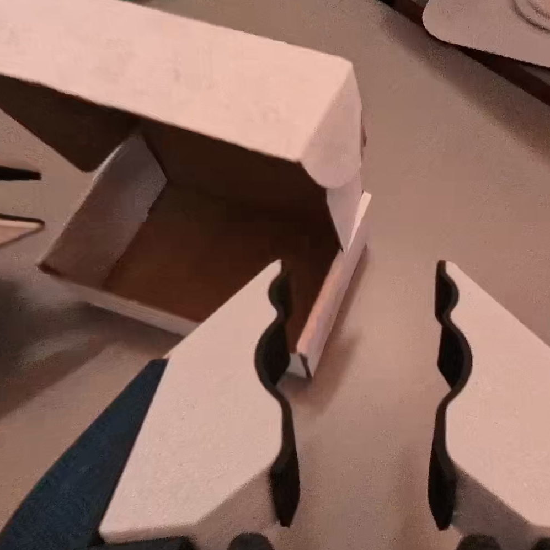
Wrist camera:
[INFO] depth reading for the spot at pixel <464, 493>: 6.3 cm
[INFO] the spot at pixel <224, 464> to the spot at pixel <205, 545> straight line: 1.1 cm
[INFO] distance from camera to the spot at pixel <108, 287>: 31.7 cm
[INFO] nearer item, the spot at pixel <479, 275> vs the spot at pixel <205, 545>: the spot at pixel <205, 545>
